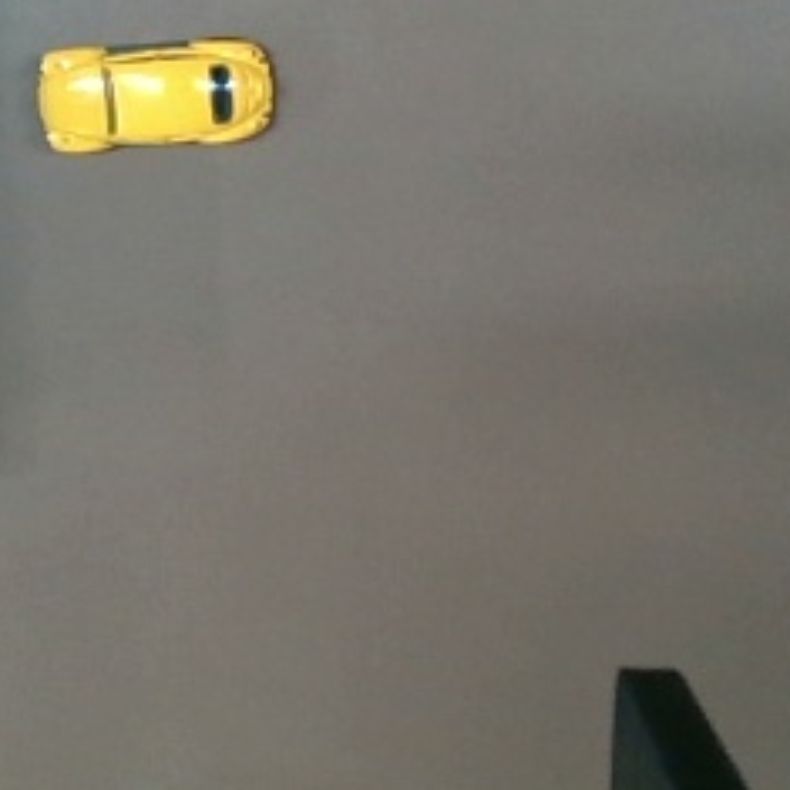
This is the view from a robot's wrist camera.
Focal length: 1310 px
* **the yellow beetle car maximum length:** 0.103 m
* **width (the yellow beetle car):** 0.043 m
